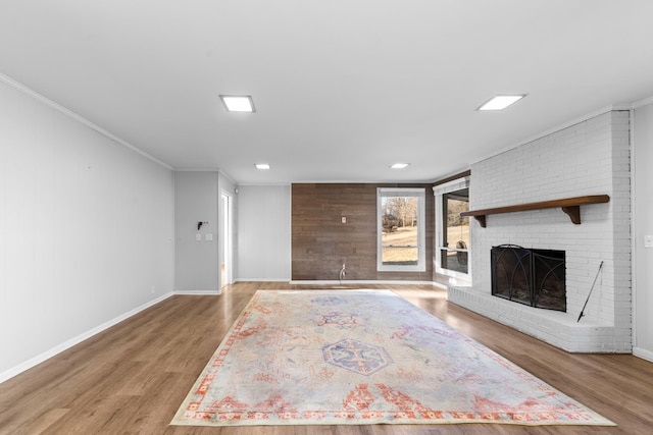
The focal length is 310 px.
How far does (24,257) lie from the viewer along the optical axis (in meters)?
2.82

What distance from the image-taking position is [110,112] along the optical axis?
3.39 meters

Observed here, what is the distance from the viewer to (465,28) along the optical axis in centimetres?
197

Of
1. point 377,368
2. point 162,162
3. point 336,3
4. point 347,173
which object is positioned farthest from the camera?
point 347,173

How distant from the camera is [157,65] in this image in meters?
2.41

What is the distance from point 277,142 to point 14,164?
2723 mm

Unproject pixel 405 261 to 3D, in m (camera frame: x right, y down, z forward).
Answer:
(1.98, 1.10, 7.81)

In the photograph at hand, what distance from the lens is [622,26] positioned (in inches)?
78.0

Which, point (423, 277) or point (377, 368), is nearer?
point (377, 368)

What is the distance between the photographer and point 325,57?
2289 mm

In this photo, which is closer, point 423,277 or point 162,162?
point 162,162

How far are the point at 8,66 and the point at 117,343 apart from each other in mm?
2776

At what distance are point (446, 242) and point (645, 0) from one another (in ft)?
19.2

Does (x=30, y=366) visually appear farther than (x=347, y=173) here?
No

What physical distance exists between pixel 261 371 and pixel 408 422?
4.31ft

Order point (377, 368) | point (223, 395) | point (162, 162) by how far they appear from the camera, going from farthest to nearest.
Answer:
point (162, 162) → point (377, 368) → point (223, 395)

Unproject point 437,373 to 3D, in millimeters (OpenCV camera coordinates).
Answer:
(959, 1353, 2709)

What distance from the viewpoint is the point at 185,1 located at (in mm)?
1738

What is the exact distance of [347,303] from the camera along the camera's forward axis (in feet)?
18.0

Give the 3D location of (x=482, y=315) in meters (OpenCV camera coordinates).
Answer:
(2.34, 1.47, 4.70)

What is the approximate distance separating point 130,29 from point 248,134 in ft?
7.12

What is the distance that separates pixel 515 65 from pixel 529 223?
8.70 feet

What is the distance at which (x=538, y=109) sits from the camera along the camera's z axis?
10.8 feet
